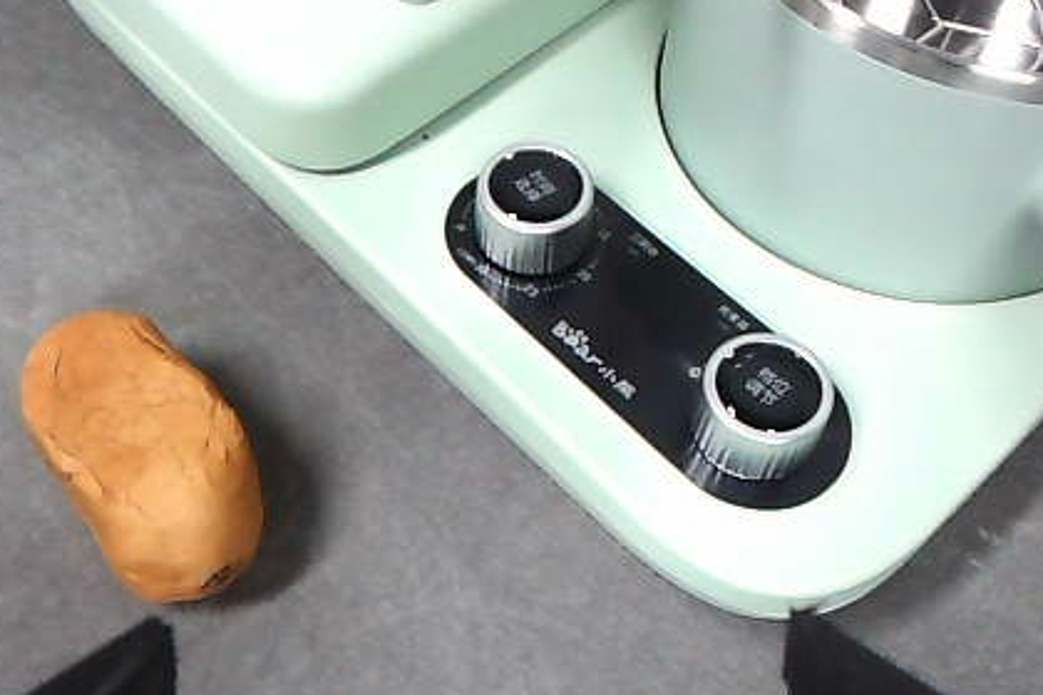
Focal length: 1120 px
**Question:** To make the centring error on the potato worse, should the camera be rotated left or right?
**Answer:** Right

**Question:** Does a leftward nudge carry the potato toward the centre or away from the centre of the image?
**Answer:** Away from the centre

